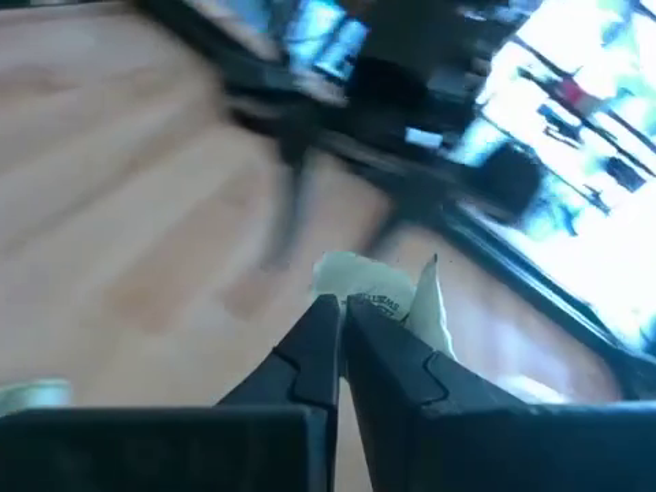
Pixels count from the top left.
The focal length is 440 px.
How far away from the viewer does point column 417, row 151 sit?
[A] 2.5 cm
[B] 5.3 cm
[C] 23.0 cm
[D] 11.0 cm
Answer:
[C]
Which of point column 625, row 372 or point column 407, row 120 is the shorter distance from the camera?
[A] point column 407, row 120
[B] point column 625, row 372
Answer:
[A]
Which is further into the scene, point column 197, row 279 or point column 633, row 181?
[A] point column 633, row 181
[B] point column 197, row 279
Answer:
[A]
